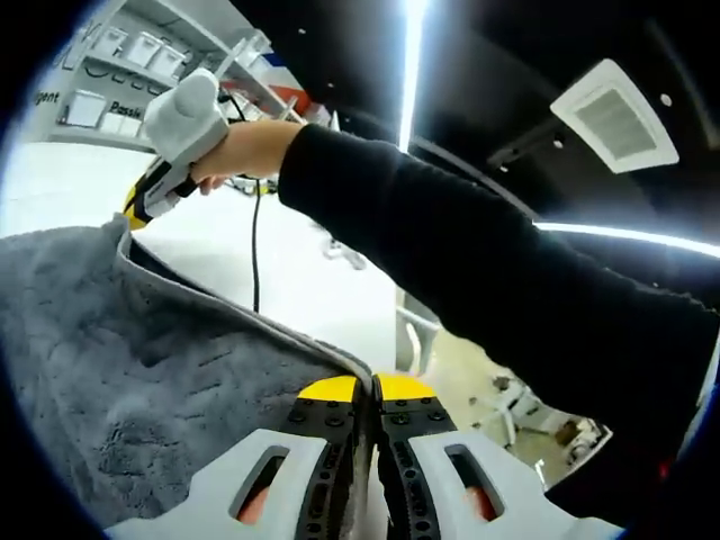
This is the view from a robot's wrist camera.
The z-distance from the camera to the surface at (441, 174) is 16cm.
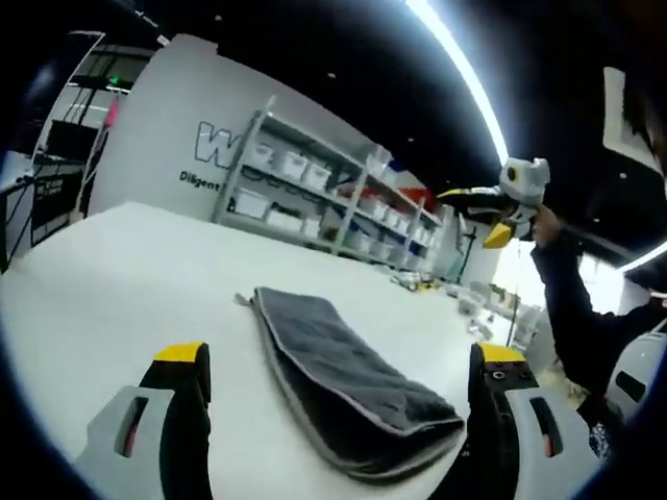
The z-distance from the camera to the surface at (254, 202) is 235cm.
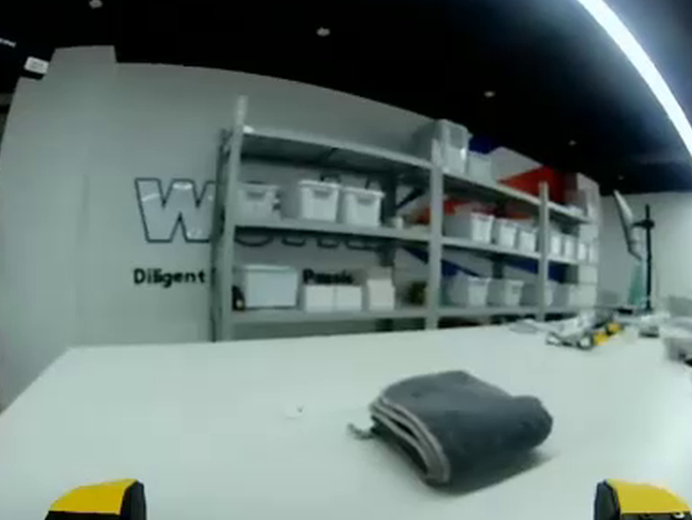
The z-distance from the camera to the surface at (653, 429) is 39cm.
